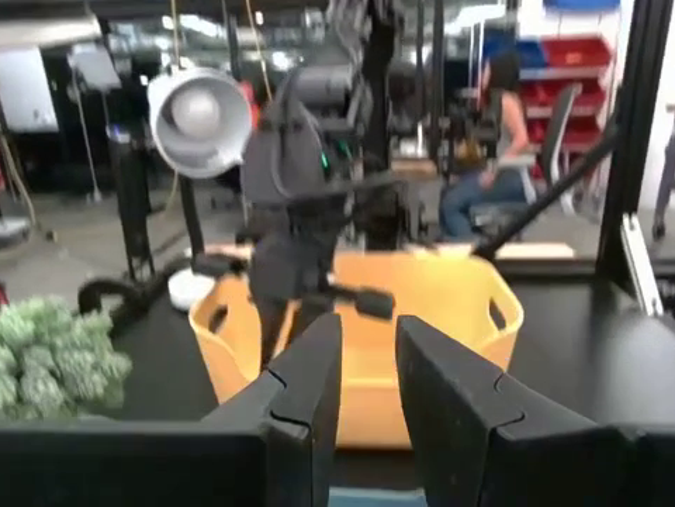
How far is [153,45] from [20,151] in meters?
1.906

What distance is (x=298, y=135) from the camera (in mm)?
333

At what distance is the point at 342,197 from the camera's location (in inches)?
14.22

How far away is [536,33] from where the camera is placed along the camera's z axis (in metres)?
3.577

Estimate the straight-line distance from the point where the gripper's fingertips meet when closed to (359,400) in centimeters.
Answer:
28.1

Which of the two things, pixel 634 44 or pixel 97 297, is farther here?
pixel 97 297

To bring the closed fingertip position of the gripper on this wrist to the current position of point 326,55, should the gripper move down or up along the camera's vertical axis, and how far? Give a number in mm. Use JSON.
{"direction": "up", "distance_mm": 205}

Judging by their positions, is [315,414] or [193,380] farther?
[193,380]

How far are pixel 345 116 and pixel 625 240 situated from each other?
543 mm

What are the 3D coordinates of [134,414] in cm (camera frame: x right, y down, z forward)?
(-21.7, 17.2, 47.8)

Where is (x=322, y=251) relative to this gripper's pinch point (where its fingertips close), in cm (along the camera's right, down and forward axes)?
(-2.0, -2.2, 25.3)

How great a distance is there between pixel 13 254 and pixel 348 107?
482.4 centimetres

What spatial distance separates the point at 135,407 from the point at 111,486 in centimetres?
51.9

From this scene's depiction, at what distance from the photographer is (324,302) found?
0.401 m

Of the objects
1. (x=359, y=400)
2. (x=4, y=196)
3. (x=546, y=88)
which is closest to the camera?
(x=359, y=400)

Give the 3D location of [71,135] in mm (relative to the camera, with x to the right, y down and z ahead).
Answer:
(-2734, -1204, 4601)

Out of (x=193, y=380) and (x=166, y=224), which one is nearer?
(x=193, y=380)

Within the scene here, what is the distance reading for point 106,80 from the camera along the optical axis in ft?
13.898

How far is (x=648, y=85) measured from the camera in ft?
2.034

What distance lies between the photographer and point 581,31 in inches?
139.24

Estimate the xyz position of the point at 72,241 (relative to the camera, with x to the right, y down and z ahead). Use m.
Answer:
(-2.588, -0.116, 4.373)

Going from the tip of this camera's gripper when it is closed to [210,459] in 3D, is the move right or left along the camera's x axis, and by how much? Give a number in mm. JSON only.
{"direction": "left", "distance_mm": 18}

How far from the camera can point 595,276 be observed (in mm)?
776

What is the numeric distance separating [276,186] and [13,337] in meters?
0.250

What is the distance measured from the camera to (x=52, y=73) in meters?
4.380

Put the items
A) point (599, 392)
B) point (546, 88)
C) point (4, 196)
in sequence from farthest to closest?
point (4, 196) → point (546, 88) → point (599, 392)

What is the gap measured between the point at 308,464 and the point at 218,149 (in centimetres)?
68.1
